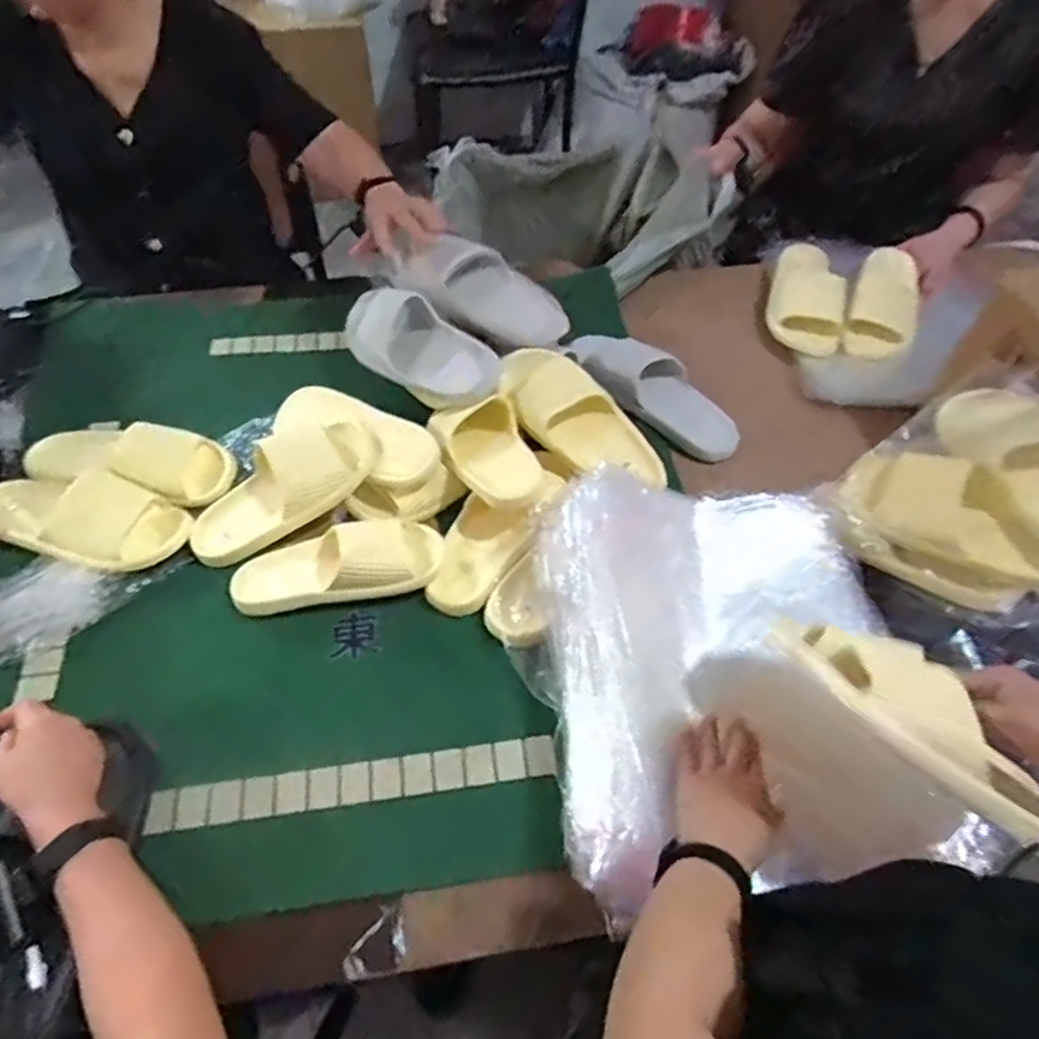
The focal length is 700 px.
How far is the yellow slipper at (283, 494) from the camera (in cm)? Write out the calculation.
Edge pixels: (347, 421), (215, 567)
Actual size parallel to the image plane ≈ 23.1 cm
Size in pixels = √((347 - 215)² + (567 - 421)²) = 197 px
Depth = focal length × actual size / size in pixels = 700 × 23.1 / 197 = 82.1 cm
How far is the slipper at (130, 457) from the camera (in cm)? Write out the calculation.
Edge pixels: (36, 442), (235, 478)
Actual size parallel to the image plane ≈ 25.3 cm
Size in pixels = √((235 - 36)² + (478 - 442)²) = 202 px
Depth = focal length × actual size / size in pixels = 700 × 25.3 / 202 = 87.7 cm
